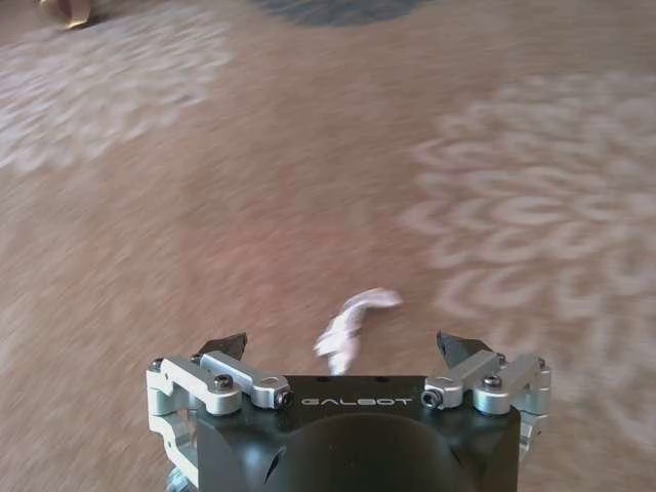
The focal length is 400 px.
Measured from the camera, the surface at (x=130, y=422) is 33.3 cm away.
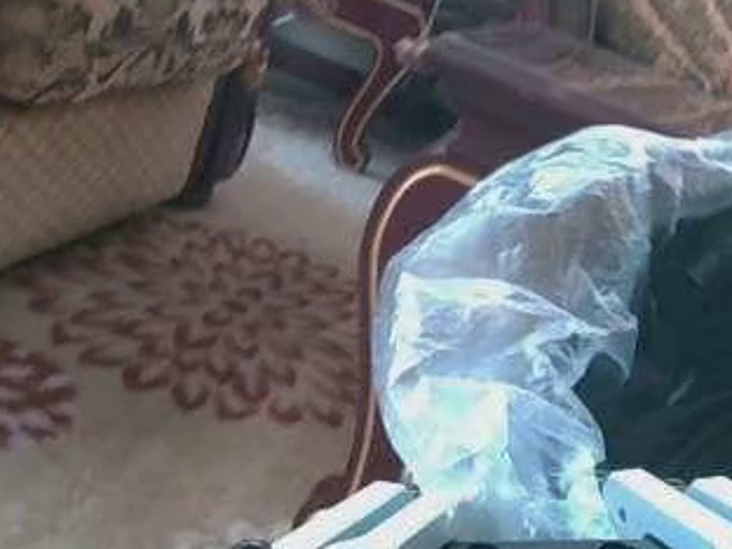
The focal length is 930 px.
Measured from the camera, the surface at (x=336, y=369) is 127.2 cm away.
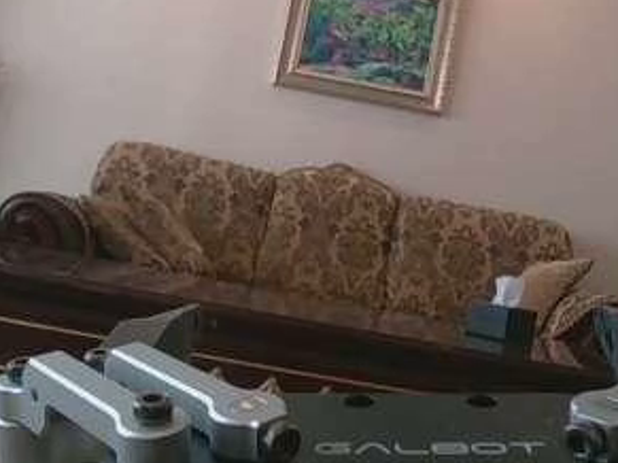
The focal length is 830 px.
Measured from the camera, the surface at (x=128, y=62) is 378.8 cm away.
